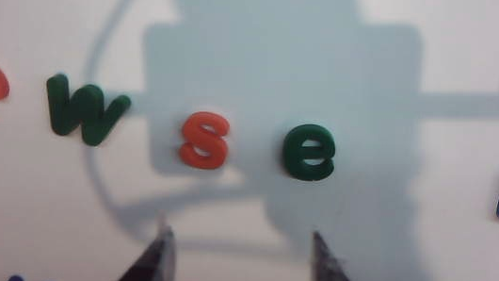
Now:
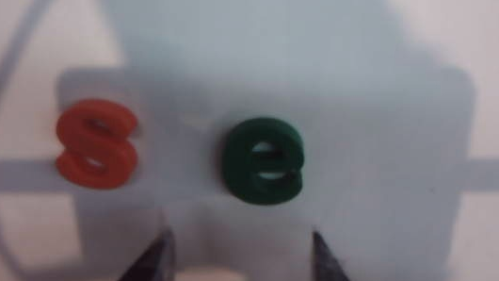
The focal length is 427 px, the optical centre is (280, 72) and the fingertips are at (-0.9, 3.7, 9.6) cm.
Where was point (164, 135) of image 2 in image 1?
[245, 135]
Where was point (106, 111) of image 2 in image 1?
[212, 119]
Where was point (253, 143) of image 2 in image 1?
[302, 140]
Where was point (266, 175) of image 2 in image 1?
[310, 162]
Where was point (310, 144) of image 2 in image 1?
[338, 142]
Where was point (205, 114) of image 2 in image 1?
[269, 122]
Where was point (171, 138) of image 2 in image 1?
[249, 137]
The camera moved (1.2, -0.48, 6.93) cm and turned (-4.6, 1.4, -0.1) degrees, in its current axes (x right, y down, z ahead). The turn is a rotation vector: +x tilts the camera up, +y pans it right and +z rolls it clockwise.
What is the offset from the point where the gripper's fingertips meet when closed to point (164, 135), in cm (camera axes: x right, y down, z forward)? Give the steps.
Match in image 1: (245, 135)
Lens distortion: small
Without the rotation = (245, 135) rotated by (4.6, -1.4, 0.1) degrees = (235, 100)
Shift in x = 235 - 164 = 71 px
Pixels from centre = 235 - 280 = -45 px
Depth = (focal length × move right - pixels from centre × move ahead) / shift = (427 × 1.2 - (-45) × 6.93) / 71 = (512.4 - (-311.85)) / 71 = 824.25 / 71 = 11.6 cm
Right of the camera = (x - centre x) × depth / focal length = (164 - 280) × 11.6 / 427 = -3.2 cm
Down from the camera = (y - centre y) × depth / focal length = (135 - 72) × 11.6 / 427 = 1.7 cm
Offset = (right, down, depth) - fingertips = (-3.2, 1.7, 11.6) - (-0.9, 3.7, 9.6) = (-2.3, -2.0, 2.0) cm
Between the fingers? no
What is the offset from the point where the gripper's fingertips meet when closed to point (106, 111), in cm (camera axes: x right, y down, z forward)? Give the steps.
Match in image 1: (212, 119)
Lens distortion: small
Without the rotation = (212, 119) rotated by (4.6, -1.4, 0.1) degrees = (202, 85)
Shift in x = 202 - 106 = 96 px
Pixels from centre = 202 - 280 = -78 px
Depth = (focal length × move right - pixels from centre × move ahead) / shift = (427 × 1.2 - (-78) × 6.93) / 96 = (512.4 - (-540.54)) / 96 = 1052.94 / 96 = 11.0 cm
Right of the camera = (x - centre x) × depth / focal length = (106 - 280) × 11.0 / 427 = -4.5 cm
Down from the camera = (y - centre y) × depth / focal length = (111 - 72) × 11.0 / 427 = 1.0 cm
Offset = (right, down, depth) - fingertips = (-4.5, 1.0, 11.0) - (-0.9, 3.7, 9.6) = (-3.6, -2.7, 1.4) cm
Between the fingers? no
